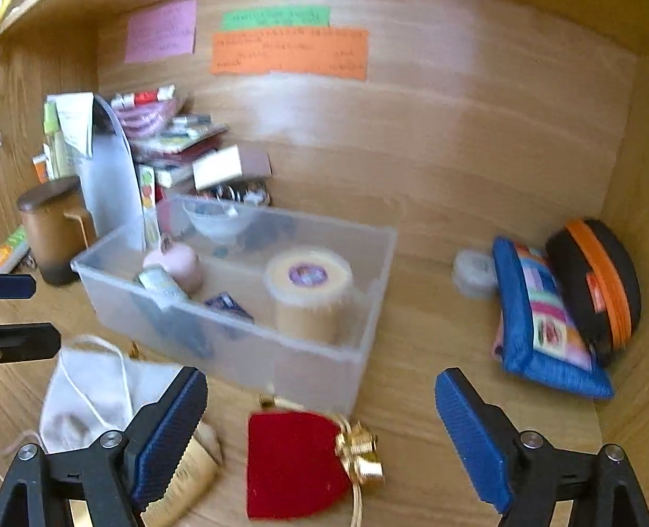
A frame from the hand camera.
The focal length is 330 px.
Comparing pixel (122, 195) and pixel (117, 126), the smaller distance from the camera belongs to pixel (117, 126).
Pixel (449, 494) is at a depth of 6.5 inches.
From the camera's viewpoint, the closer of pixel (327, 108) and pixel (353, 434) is pixel (353, 434).
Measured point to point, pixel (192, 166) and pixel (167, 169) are 1.3 inches apart.
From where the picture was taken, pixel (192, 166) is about 14.7 inches away.
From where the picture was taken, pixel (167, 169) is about 13.8 inches away.
